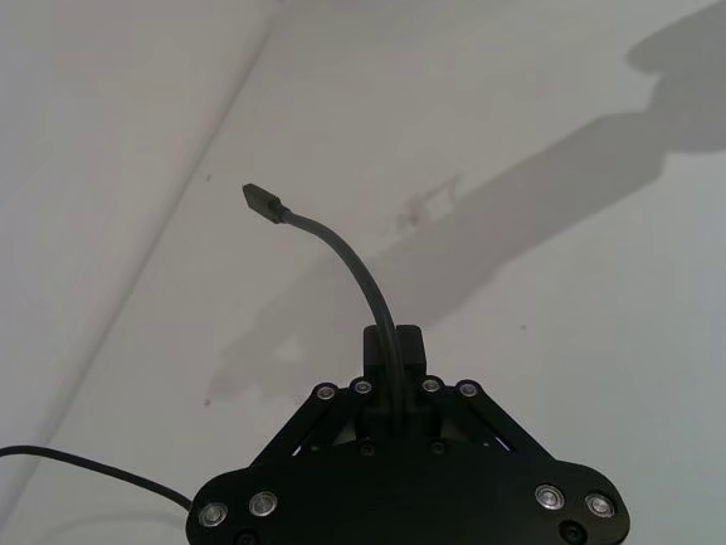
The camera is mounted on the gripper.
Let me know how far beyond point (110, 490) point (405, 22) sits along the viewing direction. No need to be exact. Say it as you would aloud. thirty-two centimetres
